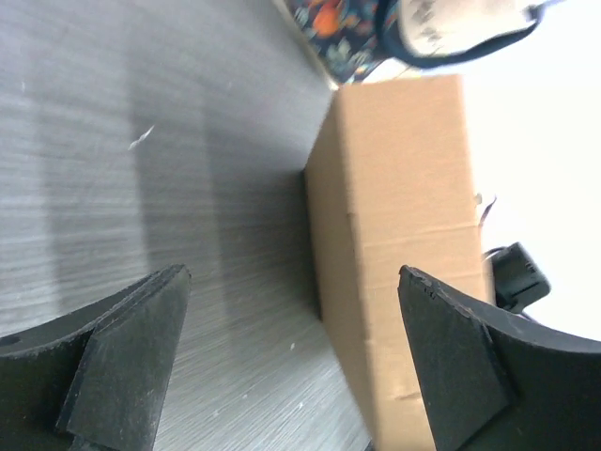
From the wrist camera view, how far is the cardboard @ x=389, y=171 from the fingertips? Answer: about 6.9 cm
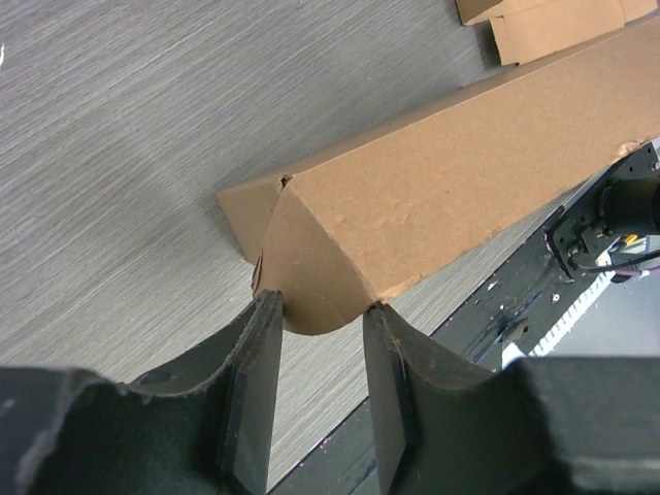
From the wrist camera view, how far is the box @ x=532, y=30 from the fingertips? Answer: about 42.0 cm
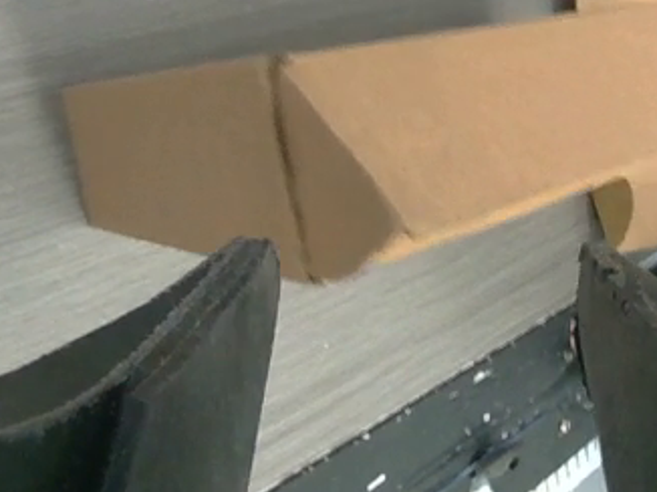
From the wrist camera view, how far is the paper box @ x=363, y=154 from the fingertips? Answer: about 4.7 cm
